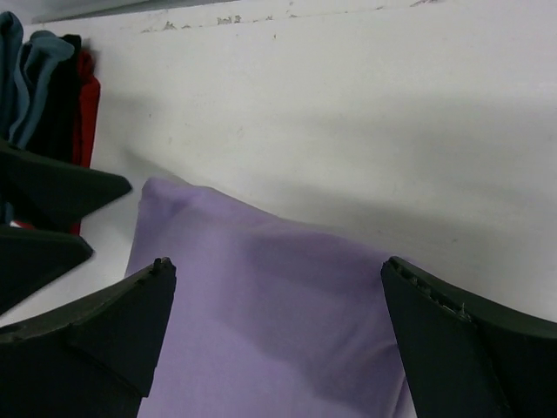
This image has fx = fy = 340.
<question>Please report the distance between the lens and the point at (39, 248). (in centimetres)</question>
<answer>14.9 centimetres</answer>
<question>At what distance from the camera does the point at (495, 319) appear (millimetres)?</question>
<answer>77 millimetres</answer>
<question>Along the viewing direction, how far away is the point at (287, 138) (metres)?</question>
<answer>0.220 metres</answer>
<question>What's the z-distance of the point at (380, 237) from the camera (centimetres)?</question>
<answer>18.2 centimetres</answer>
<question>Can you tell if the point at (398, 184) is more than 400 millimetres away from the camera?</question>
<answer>nope</answer>
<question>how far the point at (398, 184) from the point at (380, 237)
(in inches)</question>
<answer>1.2 inches</answer>
